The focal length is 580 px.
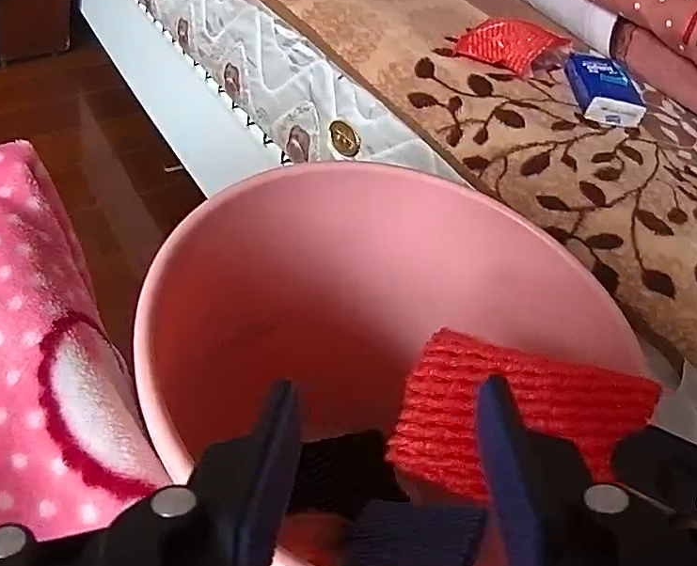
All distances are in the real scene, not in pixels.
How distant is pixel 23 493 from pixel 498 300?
0.256 metres

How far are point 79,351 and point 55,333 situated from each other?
0.013 m

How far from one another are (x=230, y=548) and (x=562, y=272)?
25.1 centimetres

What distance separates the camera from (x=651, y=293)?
0.350 m

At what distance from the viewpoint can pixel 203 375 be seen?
0.984 ft

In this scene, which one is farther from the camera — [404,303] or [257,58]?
[257,58]

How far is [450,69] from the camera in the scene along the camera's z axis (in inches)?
18.02

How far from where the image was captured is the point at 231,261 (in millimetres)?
271

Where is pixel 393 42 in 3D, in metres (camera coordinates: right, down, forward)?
(0.038, -0.212, 0.481)

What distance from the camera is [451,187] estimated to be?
0.987 ft

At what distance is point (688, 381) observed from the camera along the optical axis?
0.328m

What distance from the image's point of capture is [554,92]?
45.4cm

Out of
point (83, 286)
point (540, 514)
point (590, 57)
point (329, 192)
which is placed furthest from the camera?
point (590, 57)

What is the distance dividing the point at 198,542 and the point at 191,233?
171mm

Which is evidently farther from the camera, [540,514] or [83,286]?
[83,286]

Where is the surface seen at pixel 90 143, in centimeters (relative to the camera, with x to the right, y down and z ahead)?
(-50.7, -26.4, 103.0)

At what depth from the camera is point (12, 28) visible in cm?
105.2

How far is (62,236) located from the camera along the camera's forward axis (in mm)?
267

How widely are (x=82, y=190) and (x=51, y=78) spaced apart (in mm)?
397

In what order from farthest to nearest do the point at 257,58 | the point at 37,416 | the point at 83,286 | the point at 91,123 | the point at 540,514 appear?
the point at 91,123
the point at 257,58
the point at 83,286
the point at 37,416
the point at 540,514

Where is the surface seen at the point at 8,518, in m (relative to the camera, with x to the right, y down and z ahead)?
(-0.121, 0.084, 0.167)

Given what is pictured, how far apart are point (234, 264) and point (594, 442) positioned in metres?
0.178

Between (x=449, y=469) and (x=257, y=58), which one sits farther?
(x=257, y=58)
